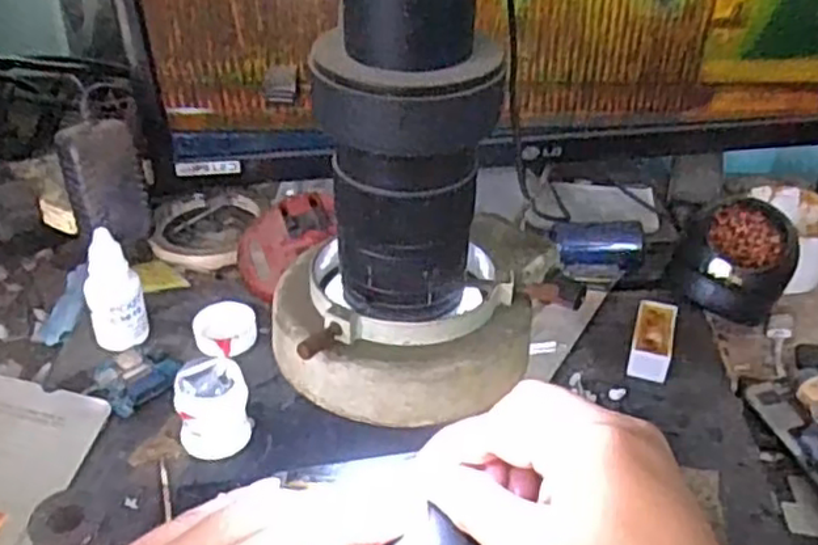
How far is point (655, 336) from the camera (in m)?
0.456
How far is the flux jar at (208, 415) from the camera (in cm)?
40.3
